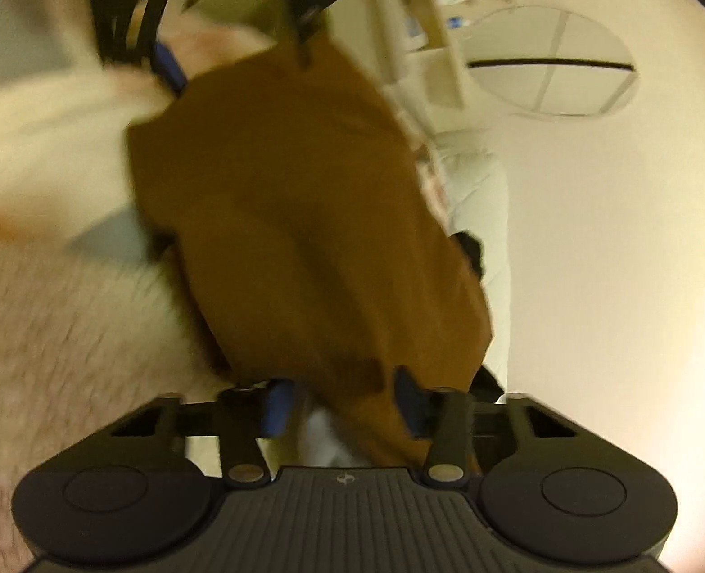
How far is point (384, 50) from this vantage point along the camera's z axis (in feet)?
1.66

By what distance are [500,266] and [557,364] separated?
35.8 centimetres

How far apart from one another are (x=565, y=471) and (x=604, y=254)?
891 mm

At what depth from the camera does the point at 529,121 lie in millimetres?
704

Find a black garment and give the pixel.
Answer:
[469, 250]

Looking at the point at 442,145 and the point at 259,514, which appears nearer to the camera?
the point at 259,514

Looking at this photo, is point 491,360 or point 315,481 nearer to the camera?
point 315,481

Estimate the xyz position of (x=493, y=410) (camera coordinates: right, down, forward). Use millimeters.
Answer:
(40, 34, 83)

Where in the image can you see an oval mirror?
(552,78)

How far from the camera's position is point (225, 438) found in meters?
0.07

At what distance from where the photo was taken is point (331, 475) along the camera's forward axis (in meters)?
0.06

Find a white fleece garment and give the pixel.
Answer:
[57,331]

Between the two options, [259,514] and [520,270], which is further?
[520,270]

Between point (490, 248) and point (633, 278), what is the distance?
47.1cm

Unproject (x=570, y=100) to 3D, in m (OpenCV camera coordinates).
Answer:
(0.576, -0.500, 0.648)

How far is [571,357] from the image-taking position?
0.75m

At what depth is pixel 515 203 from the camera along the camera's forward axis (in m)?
0.75

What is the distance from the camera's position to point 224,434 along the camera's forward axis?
0.07 meters

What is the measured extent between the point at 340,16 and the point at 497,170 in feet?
1.53

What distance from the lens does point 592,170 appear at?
2.184ft
